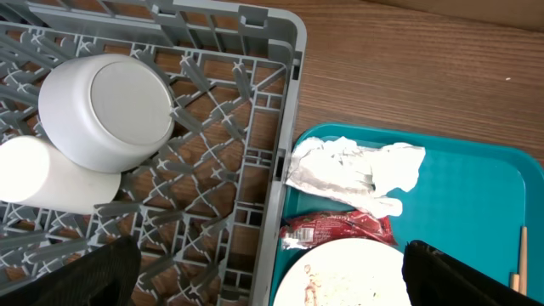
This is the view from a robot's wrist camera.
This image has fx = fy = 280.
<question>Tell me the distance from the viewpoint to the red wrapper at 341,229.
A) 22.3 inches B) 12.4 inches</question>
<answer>B</answer>
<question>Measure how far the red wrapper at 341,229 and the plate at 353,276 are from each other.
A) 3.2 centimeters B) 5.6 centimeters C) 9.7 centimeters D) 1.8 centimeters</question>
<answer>B</answer>
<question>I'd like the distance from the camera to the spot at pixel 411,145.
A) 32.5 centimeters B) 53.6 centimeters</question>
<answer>A</answer>
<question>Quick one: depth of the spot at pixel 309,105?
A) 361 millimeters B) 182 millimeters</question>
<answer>A</answer>
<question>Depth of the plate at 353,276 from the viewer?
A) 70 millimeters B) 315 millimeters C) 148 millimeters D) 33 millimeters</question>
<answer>B</answer>
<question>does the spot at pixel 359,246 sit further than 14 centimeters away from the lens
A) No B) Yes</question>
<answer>B</answer>
